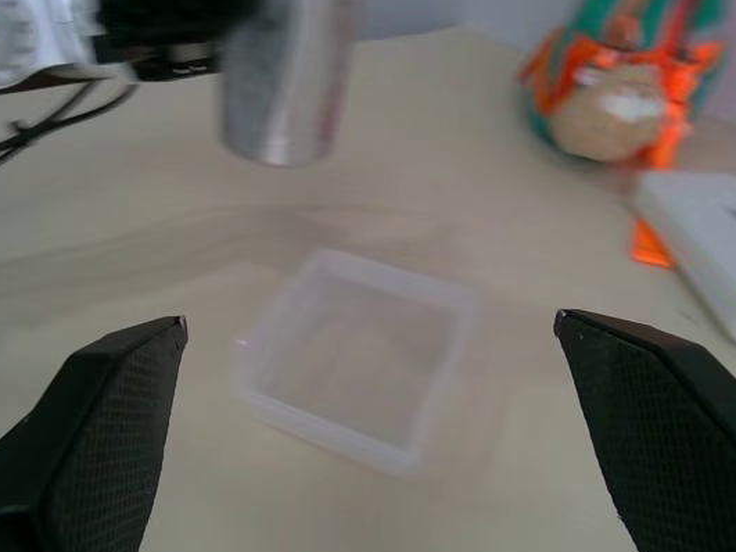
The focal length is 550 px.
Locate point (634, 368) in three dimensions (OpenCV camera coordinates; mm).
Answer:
(38, 13, 80)

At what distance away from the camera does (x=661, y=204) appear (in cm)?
45.0

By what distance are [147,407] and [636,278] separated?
0.404m

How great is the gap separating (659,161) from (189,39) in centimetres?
45.2

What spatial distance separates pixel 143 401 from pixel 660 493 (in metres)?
0.072

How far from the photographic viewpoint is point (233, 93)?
0.914 ft

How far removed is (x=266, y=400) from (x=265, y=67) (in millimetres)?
167

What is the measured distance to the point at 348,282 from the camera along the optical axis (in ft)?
1.160

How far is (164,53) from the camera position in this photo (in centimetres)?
26.8

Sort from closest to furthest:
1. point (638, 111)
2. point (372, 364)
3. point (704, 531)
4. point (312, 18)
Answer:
point (704, 531)
point (312, 18)
point (372, 364)
point (638, 111)

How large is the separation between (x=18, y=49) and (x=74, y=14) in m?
0.036

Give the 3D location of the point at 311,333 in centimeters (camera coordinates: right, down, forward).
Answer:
(-3.6, 3.6, 34.7)

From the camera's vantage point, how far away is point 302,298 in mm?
330

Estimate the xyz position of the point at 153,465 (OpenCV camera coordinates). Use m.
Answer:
(-0.032, 0.029, 0.080)

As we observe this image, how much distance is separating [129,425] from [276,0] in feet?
0.739

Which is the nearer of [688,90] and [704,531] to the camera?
[704,531]

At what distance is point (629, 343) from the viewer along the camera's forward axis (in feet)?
0.268

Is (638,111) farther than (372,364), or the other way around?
(638,111)

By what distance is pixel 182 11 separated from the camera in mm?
250

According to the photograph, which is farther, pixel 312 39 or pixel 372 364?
pixel 372 364

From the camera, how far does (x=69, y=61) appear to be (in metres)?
0.277

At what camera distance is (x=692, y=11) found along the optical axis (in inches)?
21.07

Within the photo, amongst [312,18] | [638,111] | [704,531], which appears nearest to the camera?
[704,531]
